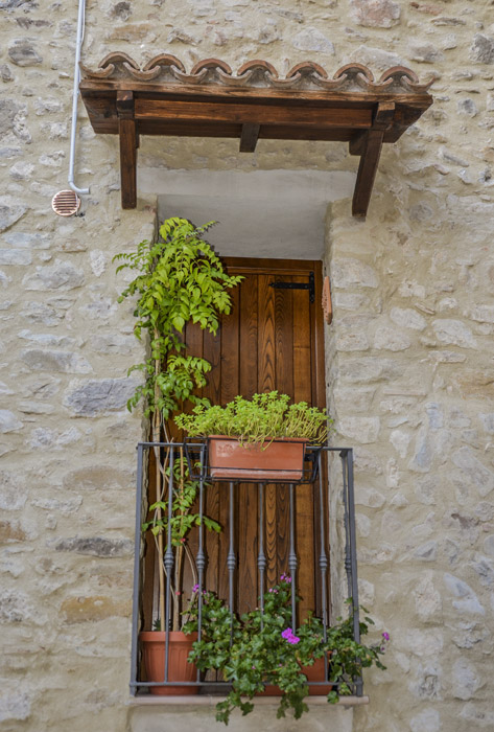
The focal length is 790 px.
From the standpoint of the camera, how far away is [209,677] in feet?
12.8

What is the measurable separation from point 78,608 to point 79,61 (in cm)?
276

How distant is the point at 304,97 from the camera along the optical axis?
3.59 metres

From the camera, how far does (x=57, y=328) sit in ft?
12.7

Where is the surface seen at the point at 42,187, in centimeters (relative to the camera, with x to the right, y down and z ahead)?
(-105, -91, 406)

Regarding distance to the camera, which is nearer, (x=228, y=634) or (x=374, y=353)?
(x=228, y=634)

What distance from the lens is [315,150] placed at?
13.8 feet

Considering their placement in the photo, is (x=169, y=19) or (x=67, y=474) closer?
(x=67, y=474)

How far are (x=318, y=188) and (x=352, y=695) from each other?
2.45 metres

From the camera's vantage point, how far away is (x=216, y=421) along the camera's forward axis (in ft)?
11.1

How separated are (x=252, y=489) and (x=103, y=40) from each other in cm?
253

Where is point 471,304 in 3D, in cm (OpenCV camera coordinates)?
(113, -31, 401)

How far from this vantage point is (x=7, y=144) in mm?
4121

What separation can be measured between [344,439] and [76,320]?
55.7 inches

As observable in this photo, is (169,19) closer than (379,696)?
No

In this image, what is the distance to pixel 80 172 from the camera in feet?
13.4

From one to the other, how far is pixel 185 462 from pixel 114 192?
142 cm

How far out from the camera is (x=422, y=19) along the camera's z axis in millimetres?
4410

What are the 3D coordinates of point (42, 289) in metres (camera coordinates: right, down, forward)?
(-1.01, -0.38, 3.91)

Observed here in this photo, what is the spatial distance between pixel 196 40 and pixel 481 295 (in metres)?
2.04

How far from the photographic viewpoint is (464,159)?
423 centimetres
